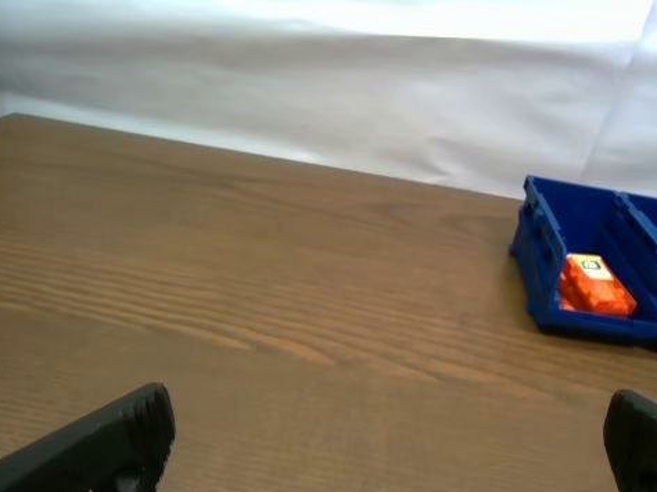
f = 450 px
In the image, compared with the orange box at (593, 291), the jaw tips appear lower.
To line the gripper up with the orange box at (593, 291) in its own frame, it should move 16.1 cm to the right and 12.1 cm down.
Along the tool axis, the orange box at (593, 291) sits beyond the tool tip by 25.6 cm.
